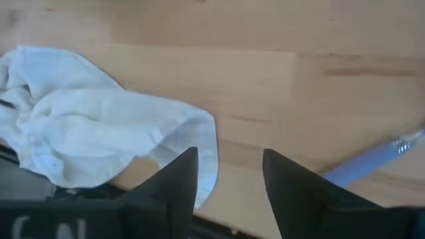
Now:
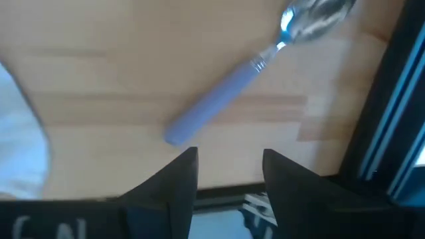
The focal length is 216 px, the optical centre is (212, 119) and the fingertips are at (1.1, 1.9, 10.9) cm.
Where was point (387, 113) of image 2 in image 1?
out of view
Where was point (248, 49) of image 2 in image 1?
[393, 131]
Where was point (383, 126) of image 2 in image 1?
out of view
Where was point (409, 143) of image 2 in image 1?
out of view
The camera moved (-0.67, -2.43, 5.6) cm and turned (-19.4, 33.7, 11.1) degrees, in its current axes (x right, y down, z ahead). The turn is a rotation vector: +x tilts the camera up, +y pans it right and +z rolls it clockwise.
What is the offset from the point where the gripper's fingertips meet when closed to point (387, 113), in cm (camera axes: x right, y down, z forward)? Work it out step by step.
Same point in image 1: out of view, so can't triangulate
Depth ≈ 19.6 cm
Right of the camera ≈ 16.1 cm
Down from the camera ≈ -0.5 cm
From the fingertips = (right, down, depth) − fingertips = (16.1, -0.5, 19.6) − (1.1, 1.9, 10.9) = (15.0, -2.4, 8.7) cm
Between the fingers? no
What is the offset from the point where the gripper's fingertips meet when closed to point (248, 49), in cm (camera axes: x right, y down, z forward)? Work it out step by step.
Same point in image 1: (393, 131)
Lens distortion: small, but the point shifts too little to triangulate reliably
Depth ≈ 15.9 cm
Right of the camera = (x − centre x) × depth ÷ focal length = (248 − 212) × 15.9 ÷ 216 = 2.6 cm
Down from the camera = (y − centre y) × depth ÷ focal length = (49 − 119) × 15.9 ÷ 216 = -5.2 cm
From the fingertips = (right, down, depth) − fingertips = (2.6, -5.2, 15.9) − (1.1, 1.9, 10.9) = (1.5, -7.1, 5.0) cm
Between the fingers? no
